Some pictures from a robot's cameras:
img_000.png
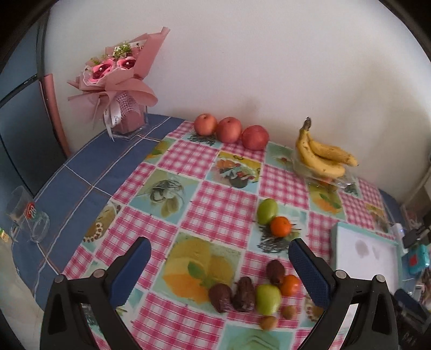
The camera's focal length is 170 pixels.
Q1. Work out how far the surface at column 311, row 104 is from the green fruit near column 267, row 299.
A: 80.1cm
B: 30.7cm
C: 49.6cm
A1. C: 49.6cm

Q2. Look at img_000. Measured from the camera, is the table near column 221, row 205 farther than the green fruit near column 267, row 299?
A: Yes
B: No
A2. A: Yes

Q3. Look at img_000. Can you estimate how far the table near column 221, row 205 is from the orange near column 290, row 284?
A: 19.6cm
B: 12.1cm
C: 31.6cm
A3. A: 19.6cm

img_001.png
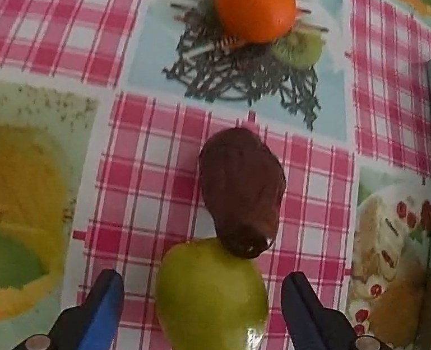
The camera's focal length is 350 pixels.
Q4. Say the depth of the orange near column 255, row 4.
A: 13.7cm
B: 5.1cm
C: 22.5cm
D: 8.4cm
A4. A: 13.7cm

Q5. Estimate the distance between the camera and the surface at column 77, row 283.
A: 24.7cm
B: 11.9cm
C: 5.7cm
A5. B: 11.9cm

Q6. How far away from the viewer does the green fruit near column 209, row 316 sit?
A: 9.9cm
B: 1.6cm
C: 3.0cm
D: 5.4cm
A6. A: 9.9cm

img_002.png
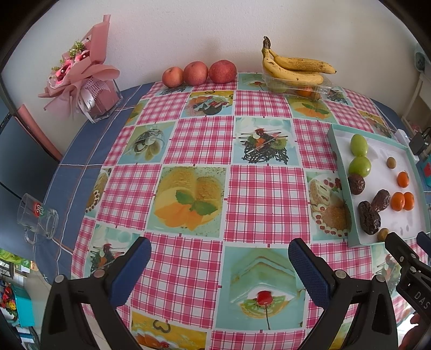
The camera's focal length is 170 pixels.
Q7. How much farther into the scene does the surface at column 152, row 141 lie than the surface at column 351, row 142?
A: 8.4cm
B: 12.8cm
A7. A: 8.4cm

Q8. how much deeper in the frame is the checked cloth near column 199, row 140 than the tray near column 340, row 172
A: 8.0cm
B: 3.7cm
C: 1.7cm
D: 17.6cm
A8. A: 8.0cm

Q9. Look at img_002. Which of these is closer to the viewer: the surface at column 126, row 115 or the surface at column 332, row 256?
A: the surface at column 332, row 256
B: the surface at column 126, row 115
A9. A: the surface at column 332, row 256

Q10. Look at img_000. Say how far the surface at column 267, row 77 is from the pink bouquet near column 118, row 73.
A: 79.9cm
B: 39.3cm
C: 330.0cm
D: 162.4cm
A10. B: 39.3cm

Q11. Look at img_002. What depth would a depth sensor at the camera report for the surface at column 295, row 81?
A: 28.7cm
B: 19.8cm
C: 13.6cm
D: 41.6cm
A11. A: 28.7cm

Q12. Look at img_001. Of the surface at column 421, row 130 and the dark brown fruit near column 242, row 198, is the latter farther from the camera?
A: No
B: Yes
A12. A: No

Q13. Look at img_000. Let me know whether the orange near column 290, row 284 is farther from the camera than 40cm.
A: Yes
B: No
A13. B: No

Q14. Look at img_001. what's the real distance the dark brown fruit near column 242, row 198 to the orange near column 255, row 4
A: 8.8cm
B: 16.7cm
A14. A: 8.8cm

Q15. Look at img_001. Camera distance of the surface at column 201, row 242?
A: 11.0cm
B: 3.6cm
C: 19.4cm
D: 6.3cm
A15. A: 11.0cm

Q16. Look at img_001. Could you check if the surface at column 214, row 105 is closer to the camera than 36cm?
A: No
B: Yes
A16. B: Yes

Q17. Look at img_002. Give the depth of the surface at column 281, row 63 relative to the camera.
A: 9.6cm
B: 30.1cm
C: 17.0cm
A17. B: 30.1cm

